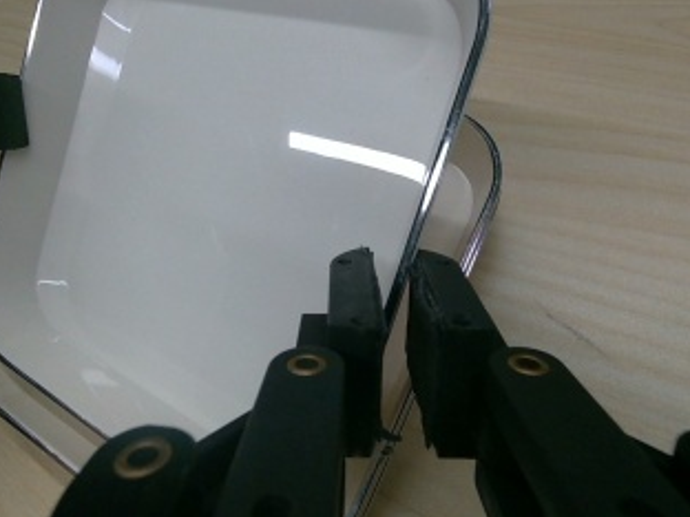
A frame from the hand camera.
Operator: Give an estimate of the distance between the spot at (x=9, y=14) and the spot at (x=23, y=89). Measure in centimetres.
Robot: 27.1 centimeters.
Operator: What's the depth of the spot at (x=74, y=332) in this frame? Measure in centimetres.
Robot: 17.2 centimeters.
Operator: How far is it from the spot at (x=180, y=303) over to the spot at (x=507, y=264)? Measure in centimetres.
Robot: 10.9 centimeters.
Operator: how much farther is the spot at (x=23, y=89) compared to the spot at (x=394, y=213)
Measure in centimetres.
Robot: 4.5 centimeters.
Operator: Please tell me the depth of the spot at (x=507, y=264) as seen from the camera. Measure in centimetres.
Robot: 16.0 centimeters.
Operator: Is distance camera to the spot at (x=9, y=14) smaller than 20 centimeters? (yes/no)
Robot: No.
Operator: From this vantage point, how far off is the spot at (x=180, y=303)? Measure in centimetres.
Robot: 15.8 centimeters.
Operator: Q: distance between the spot at (x=445, y=389) and the spot at (x=394, y=213)? Measure in centimetres.
Robot: 4.9 centimeters.
